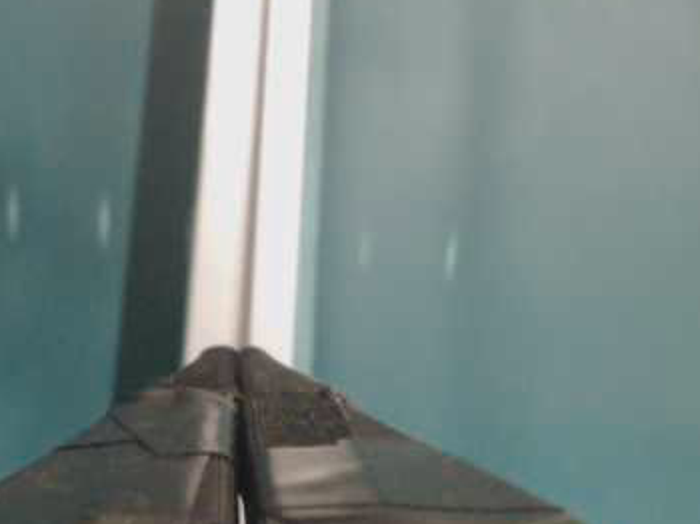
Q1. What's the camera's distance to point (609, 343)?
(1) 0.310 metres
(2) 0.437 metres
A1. (2)

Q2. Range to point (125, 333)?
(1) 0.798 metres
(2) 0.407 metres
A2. (2)

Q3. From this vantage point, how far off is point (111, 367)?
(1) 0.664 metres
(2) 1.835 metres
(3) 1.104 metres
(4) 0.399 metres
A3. (4)

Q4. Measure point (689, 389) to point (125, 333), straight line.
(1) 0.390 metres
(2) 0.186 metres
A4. (2)

